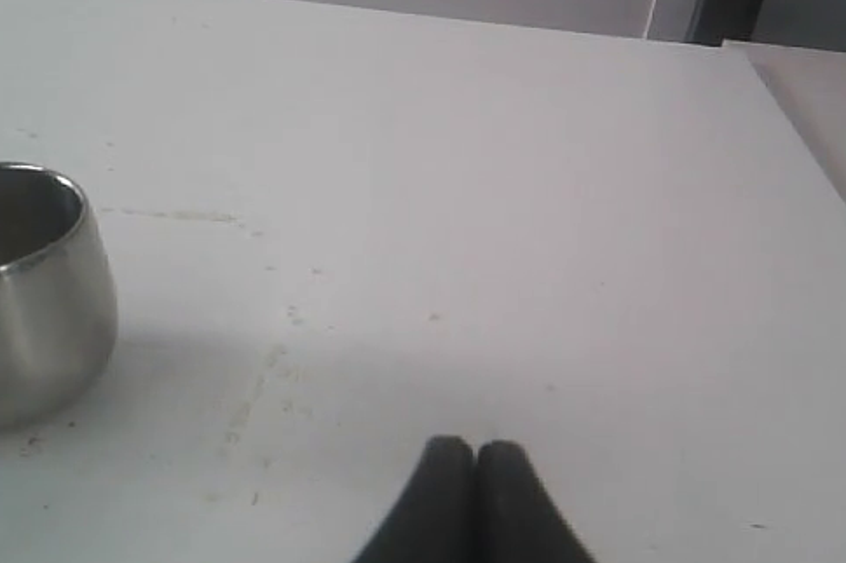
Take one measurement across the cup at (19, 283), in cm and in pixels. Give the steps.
True size ≈ 9.6 cm
Edge pixels: (19, 164), (19, 426)
Size in the image = 426 - 164 = 262 px
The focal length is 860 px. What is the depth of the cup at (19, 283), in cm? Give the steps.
Distance from the camera = focal length · true size / size in the image = 860 · 9.6 / 262 = 31.5 cm
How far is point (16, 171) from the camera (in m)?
0.323
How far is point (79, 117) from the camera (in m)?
0.527
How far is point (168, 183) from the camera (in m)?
0.481
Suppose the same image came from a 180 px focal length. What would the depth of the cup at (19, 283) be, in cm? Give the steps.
Distance from the camera = focal length · true size / size in the image = 180 · 9.6 / 262 = 6.6 cm
